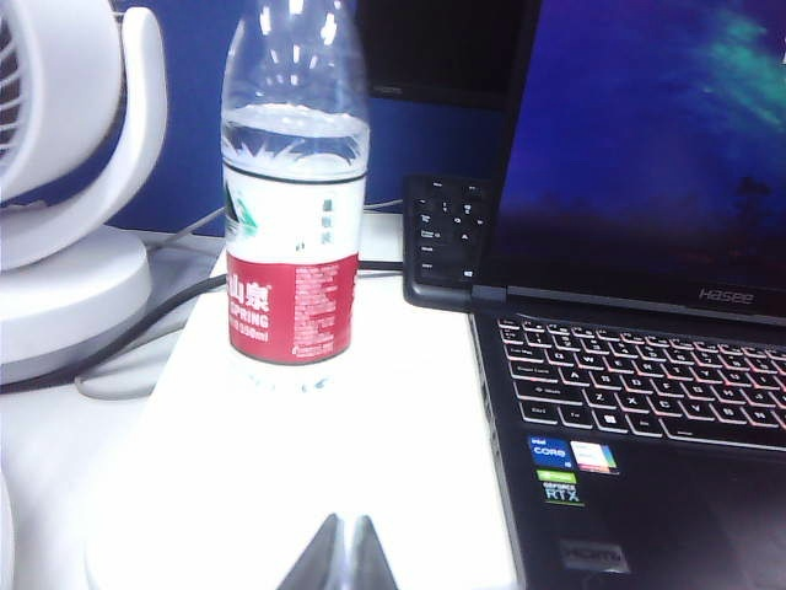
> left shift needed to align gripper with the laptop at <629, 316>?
no
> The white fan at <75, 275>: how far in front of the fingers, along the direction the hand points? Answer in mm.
around 285 mm
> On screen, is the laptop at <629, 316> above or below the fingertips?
above
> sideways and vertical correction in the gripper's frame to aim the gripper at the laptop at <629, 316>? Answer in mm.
right by 169 mm and down by 128 mm
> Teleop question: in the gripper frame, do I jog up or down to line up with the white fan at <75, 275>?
down
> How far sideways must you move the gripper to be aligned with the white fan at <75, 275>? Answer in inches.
left by 8.8 in
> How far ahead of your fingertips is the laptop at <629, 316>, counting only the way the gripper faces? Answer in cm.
around 28.1 cm
